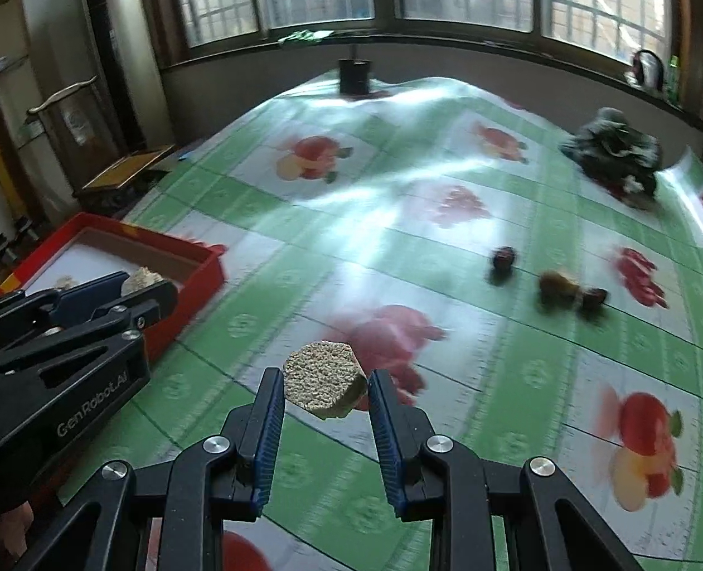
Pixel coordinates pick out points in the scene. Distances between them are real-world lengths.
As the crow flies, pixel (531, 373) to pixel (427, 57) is 129.5 centimeters.
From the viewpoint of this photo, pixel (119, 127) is 141.4 centimeters away.
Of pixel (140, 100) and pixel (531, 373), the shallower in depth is pixel (531, 373).
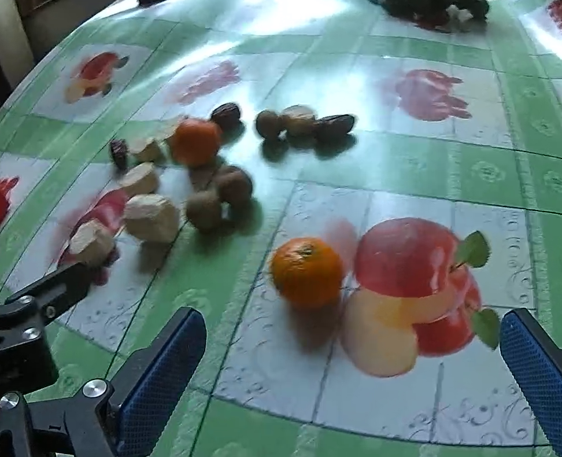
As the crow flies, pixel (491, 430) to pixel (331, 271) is 10.1 centimeters.
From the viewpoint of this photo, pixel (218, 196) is 20.9 centimeters away.
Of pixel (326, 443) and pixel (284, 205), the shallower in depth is pixel (326, 443).
